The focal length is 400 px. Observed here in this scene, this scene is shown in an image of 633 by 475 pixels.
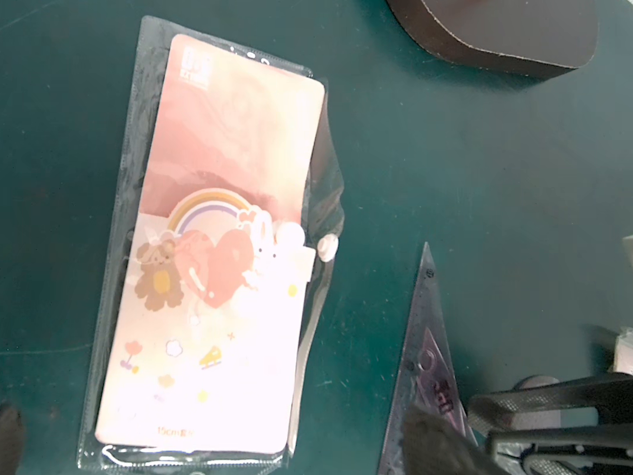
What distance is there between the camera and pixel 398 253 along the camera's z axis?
0.761 ft

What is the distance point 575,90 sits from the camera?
0.372 meters

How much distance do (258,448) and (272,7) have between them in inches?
7.65

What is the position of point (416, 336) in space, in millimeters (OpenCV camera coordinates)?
(49, 48, 232)

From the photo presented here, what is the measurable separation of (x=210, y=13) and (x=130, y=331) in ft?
0.462

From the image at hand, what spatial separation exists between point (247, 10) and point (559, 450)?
9.60 inches

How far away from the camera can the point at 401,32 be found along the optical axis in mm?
258

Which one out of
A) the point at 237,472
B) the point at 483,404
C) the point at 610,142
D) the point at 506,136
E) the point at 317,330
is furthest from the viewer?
the point at 610,142

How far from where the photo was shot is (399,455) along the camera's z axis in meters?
0.215

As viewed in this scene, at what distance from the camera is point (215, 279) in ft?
0.499

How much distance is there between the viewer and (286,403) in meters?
0.169

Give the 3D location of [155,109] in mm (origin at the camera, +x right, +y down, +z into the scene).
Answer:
(-69, -51, 155)

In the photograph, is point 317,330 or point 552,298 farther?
point 552,298

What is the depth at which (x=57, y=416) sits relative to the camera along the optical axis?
0.406 ft

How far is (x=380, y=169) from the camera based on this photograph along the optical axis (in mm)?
231

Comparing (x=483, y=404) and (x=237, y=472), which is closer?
(x=237, y=472)

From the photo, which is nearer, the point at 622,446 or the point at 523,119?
the point at 622,446

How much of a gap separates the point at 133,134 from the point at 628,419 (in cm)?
26.3

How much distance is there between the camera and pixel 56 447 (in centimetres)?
12.3

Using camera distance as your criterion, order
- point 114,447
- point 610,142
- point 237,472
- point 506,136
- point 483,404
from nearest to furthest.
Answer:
point 114,447
point 237,472
point 483,404
point 506,136
point 610,142

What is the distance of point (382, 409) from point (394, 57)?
0.184 m

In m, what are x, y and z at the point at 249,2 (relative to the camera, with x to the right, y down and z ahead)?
(-0.034, -0.111, 0.192)

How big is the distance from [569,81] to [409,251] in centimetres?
23.2
